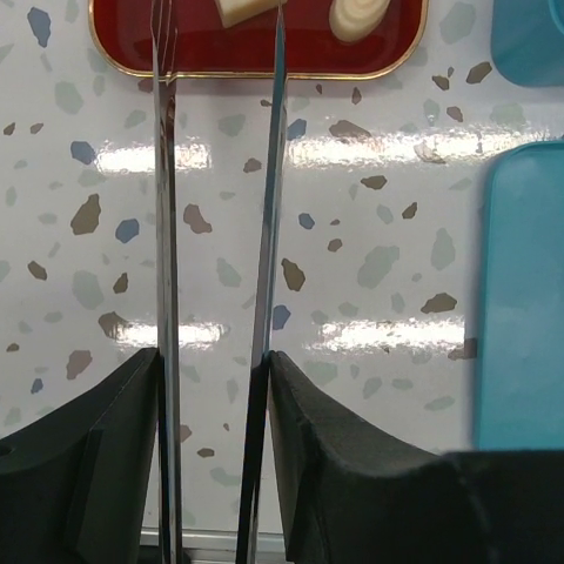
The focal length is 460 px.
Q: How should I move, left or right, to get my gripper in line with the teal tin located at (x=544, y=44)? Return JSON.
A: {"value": "right"}
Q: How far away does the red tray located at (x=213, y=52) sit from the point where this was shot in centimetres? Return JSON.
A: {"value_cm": 24.7}
